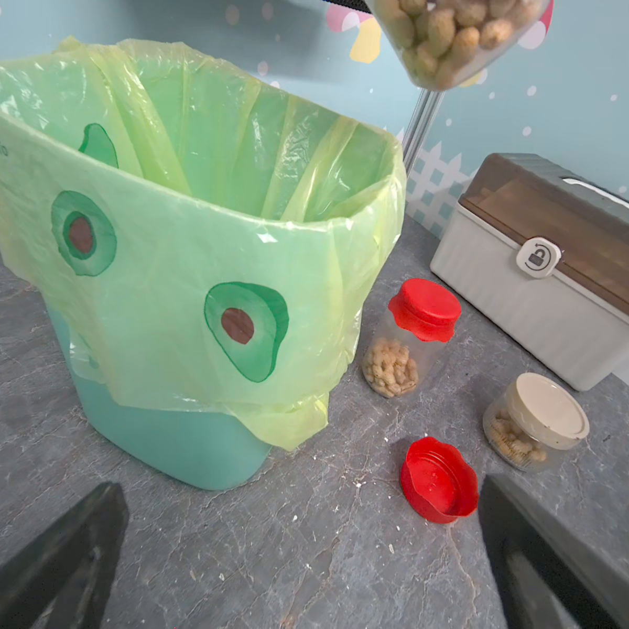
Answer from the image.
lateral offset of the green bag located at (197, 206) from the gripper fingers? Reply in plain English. 0.036 metres to the left to line up with the green bag located at (197, 206).
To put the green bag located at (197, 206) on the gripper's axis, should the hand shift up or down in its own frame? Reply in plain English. For pointing at the green bag located at (197, 206), the required vertical shift in the tool frame is up.
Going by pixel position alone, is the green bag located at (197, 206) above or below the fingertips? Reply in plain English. The green bag located at (197, 206) appears above the fingertips in the image.
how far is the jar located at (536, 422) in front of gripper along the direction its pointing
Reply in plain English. About 0.211 metres, forward only.
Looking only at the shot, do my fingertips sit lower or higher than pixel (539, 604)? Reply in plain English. In the shot, the fingertips appear higher than pixel (539, 604).
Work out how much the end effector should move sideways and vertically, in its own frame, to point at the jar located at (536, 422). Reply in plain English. The alignment correction needed for the jar located at (536, 422) in the end effector's frame is 0.247 metres to the right and 0.179 metres down.
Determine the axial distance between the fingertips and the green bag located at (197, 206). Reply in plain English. About 0.065 metres.
